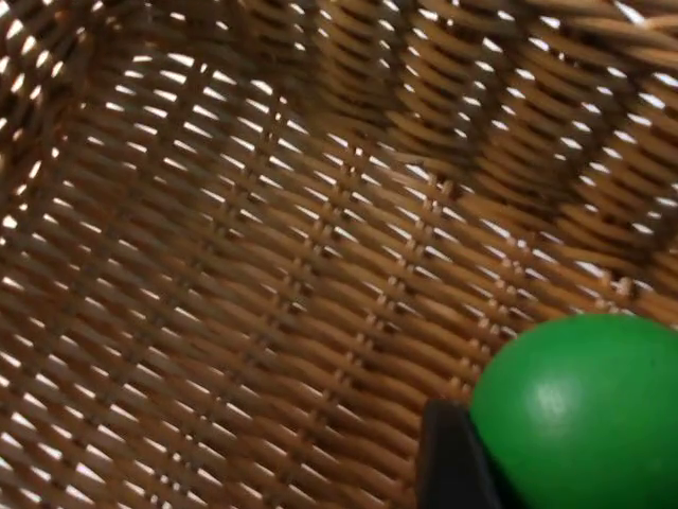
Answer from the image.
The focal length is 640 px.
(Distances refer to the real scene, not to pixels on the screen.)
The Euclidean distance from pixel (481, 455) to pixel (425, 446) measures 0.009m.
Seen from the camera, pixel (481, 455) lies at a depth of 0.096m.
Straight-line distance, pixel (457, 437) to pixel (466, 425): 0.005m.
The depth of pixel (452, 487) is 0.088m.
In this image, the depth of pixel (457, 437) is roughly 0.101m.
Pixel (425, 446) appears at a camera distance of 0.101m.
